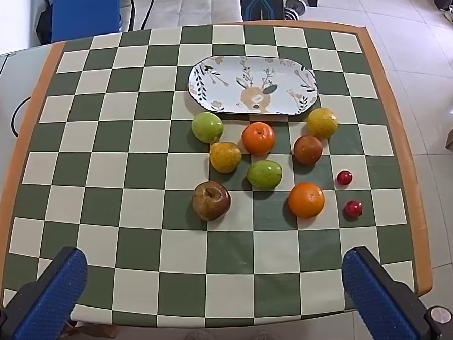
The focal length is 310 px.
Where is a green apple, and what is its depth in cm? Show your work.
Location: (207, 126)
Edges: (194, 118), (221, 136)
Apparent size = sqrt((221 - 194)^2 + (136 - 118)^2) = 32 px
Real size ≈ 6.1 cm
Distance from the camera = focal length * real size / apparent size = 310 * 6.1 / 32 = 59.1 cm
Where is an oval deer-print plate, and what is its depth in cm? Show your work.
Location: (211, 77)
Edges: (187, 83), (318, 88)
Apparent size = sqrt((318 - 187)^2 + (88 - 83)^2) = 131 px
Real size ≈ 28.0 cm
Distance from the camera = focal length * real size / apparent size = 310 * 28.0 / 131 = 66.3 cm
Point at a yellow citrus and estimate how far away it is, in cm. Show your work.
Location: (321, 123)
Edges: (310, 112), (332, 134)
Apparent size = sqrt((332 - 310)^2 + (134 - 112)^2) = 31 px
Real size ≈ 6.0 cm
Distance from the camera = focal length * real size / apparent size = 310 * 6.0 / 31 = 60.0 cm
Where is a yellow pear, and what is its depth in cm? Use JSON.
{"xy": [225, 157], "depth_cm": 54.2}
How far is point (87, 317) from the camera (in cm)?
45.8
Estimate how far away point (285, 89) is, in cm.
65.1
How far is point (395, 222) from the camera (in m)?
0.52
